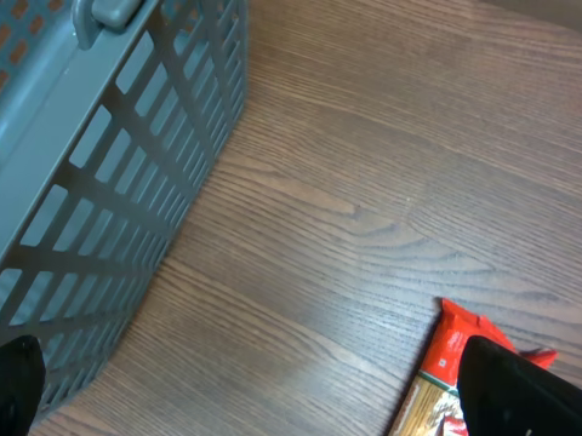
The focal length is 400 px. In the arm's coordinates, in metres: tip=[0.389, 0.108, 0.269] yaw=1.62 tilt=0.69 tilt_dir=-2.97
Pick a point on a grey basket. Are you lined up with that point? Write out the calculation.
Grey basket: at (45, 126)
Going straight down, the gripper lands at: (272, 323)
Error right in the picture ≈ -0.072 m
Error up in the picture ≈ 0.073 m
Picture right, in the arm's axes = (cos(yaw), sin(yaw)) = (cos(1.62), sin(1.62)) = (-0.049, 0.999)
Picture up, in the arm's axes = (-sin(yaw), cos(yaw)) = (-0.999, -0.049)
Move = error right × picture right + error up × picture up = -0.072 × (-0.049, 0.999) + 0.073 × (-0.999, -0.049) = (-0.069, -0.076) m
Target = tip + move = (0.389, 0.108) + (-0.069, -0.076) = (0.320, 0.032) m
Length of the move = √((-0.069)² + (-0.076)²) = 0.103 m
Lined up (within 0.02 m)? 0.103 ≥ 0.02, so no
